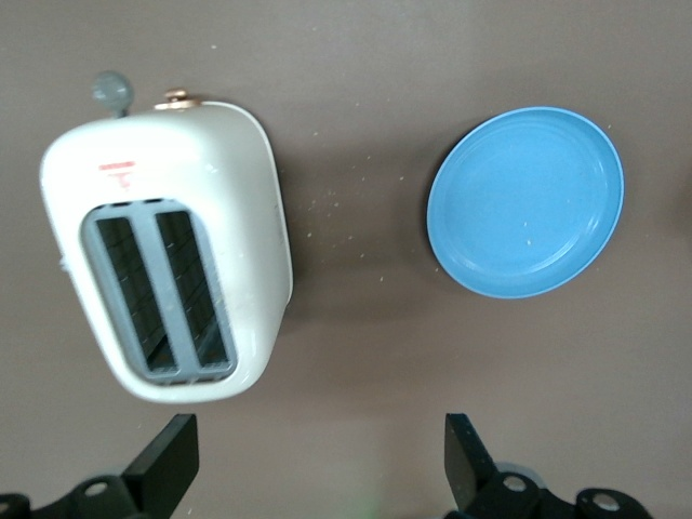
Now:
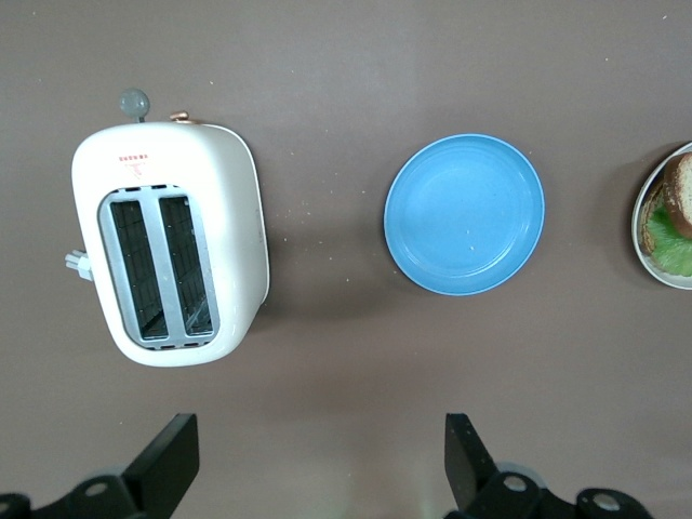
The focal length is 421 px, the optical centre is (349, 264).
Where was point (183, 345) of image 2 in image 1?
[196, 380]
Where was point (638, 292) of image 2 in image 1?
out of view
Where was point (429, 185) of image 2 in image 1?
[482, 169]
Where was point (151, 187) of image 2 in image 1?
[143, 202]
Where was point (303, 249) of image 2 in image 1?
[330, 245]
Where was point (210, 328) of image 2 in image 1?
[226, 358]
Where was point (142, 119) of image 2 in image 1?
[125, 112]
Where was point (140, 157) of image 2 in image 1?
[125, 164]
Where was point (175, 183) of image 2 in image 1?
[172, 196]
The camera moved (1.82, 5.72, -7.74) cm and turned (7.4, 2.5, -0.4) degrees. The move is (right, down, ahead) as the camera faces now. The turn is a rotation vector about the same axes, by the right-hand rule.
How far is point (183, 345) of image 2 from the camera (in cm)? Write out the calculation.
Same point in image 1: (196, 380)
Lens distortion: small
Without the rotation = (196, 380) rotated by (-7.4, -2.5, 0.4) degrees = (166, 442)
Disparity in y = 442 − 345 = 97 px
Pixels from centre = 442 − 264 = 178 px
Depth = (focal length × move down − pixels from centre × move ahead) / disparity = (421 × 5.72 − 178 × (-7.74)) / 97 = (2408.12 − (-1377.72)) / 97 = 3785.84 / 97 = 39.0 cm
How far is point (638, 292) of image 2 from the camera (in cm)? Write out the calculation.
Same point in image 1: out of view, so can't triangulate
Estimated depth ≈ 57.3 cm
